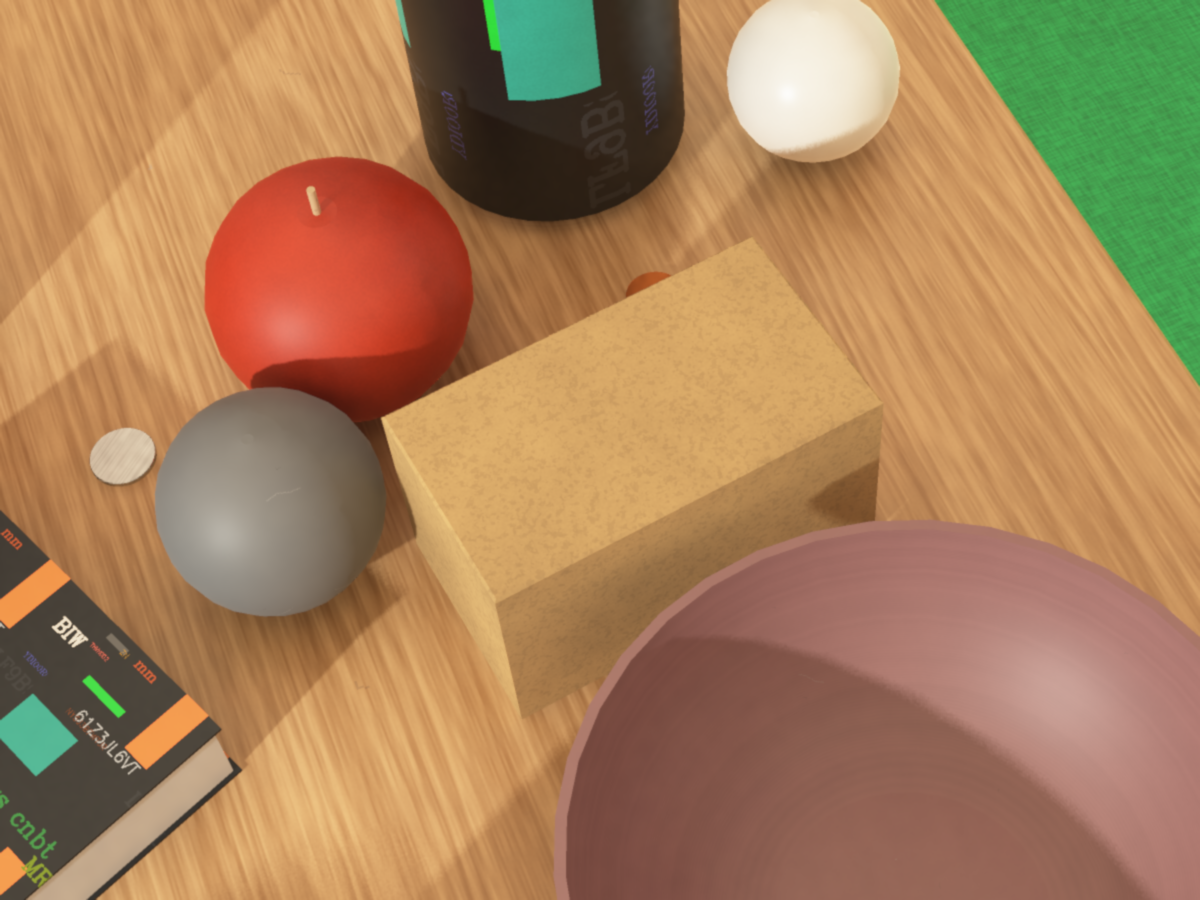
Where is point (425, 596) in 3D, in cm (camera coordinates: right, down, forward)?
(-5.2, 4.4, 63.6)

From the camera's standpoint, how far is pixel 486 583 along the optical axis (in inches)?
21.88

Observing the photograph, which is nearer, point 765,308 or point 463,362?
point 765,308

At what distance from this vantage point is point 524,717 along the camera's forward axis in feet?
2.004

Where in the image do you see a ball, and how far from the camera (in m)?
(813, 77), 0.673 m

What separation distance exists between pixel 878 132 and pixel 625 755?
265 mm

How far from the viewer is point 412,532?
2.129 feet

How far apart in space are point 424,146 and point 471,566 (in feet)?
0.726

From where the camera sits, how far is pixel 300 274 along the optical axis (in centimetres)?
61.5

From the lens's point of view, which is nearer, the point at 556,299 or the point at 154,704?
the point at 154,704

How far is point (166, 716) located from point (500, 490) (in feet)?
0.375

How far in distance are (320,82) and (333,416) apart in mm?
191

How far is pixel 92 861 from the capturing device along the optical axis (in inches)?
22.84

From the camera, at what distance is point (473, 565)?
0.559m

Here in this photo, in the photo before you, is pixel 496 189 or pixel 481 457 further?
pixel 496 189

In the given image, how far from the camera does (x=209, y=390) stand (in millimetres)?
683

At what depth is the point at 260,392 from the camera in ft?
1.997

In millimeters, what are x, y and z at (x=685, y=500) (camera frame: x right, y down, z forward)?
(23, 13, 565)
